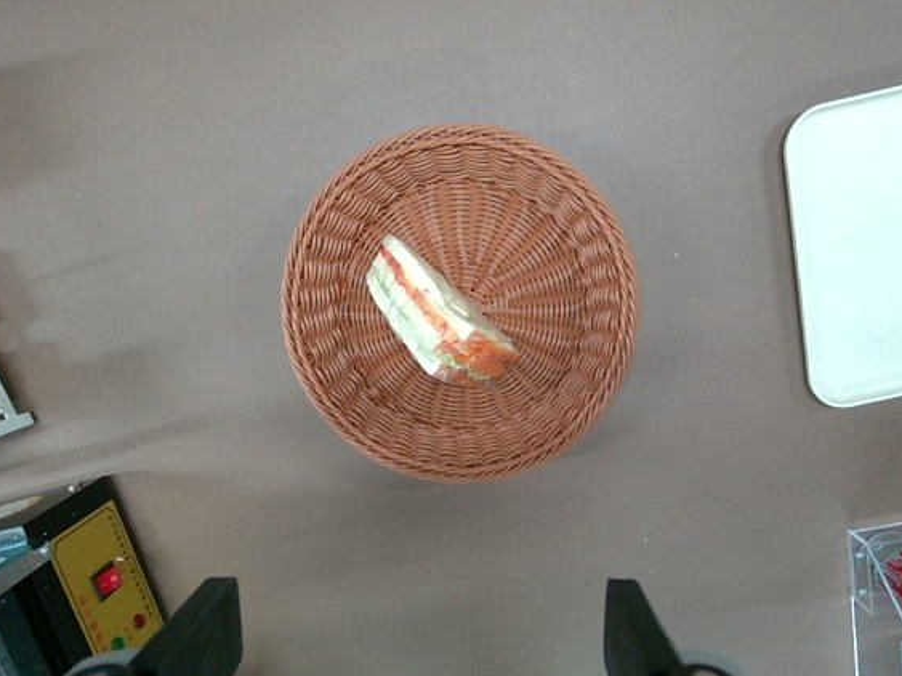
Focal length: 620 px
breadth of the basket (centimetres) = 29.2
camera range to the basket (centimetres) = 53.7
